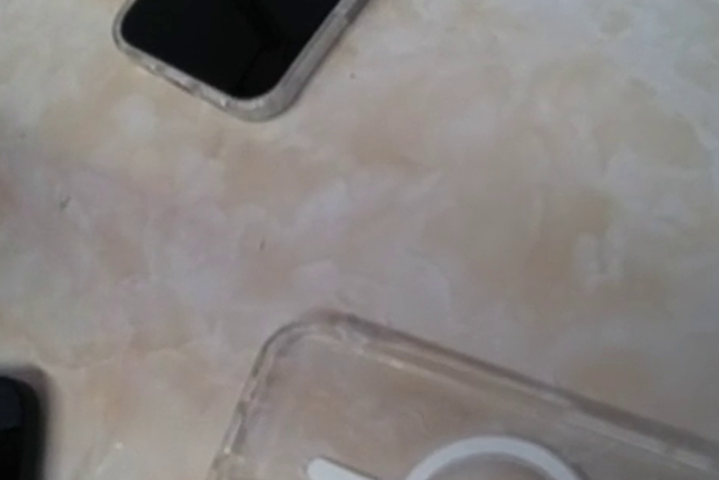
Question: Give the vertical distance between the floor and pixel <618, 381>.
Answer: 0.0 centimeters

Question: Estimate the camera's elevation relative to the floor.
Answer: 21.4 centimeters

